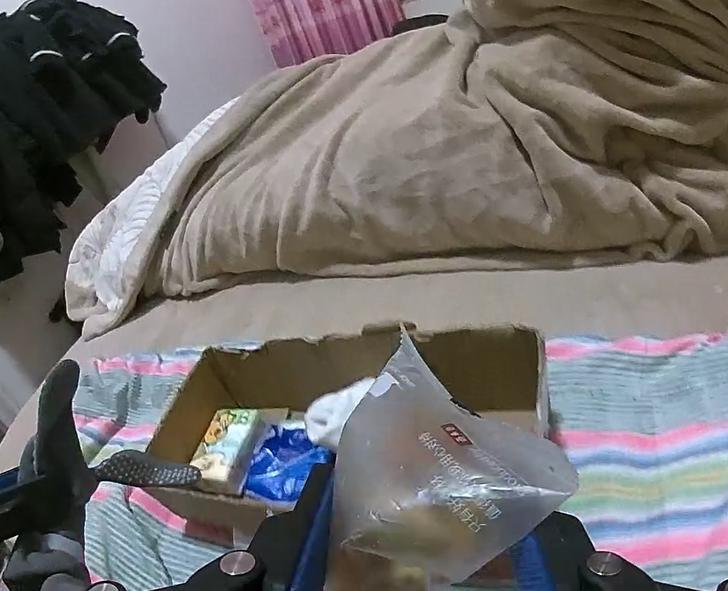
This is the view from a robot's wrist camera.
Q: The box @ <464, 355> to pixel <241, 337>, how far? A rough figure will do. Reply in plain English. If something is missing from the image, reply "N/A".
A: 34 cm
